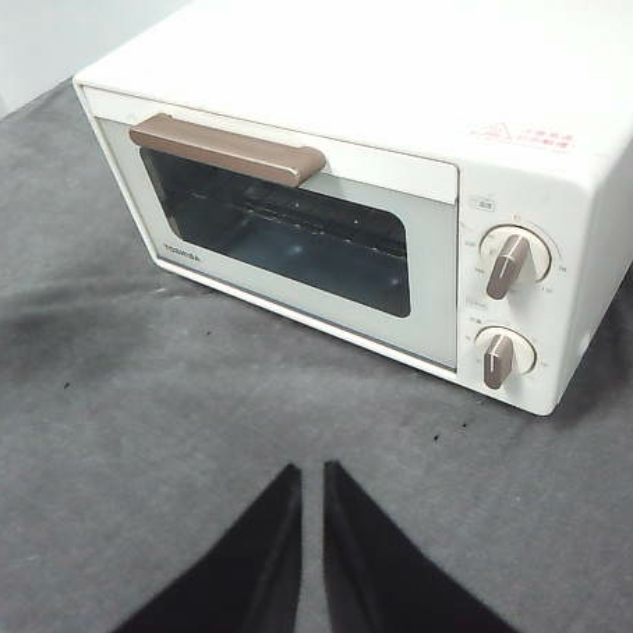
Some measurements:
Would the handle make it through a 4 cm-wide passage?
yes
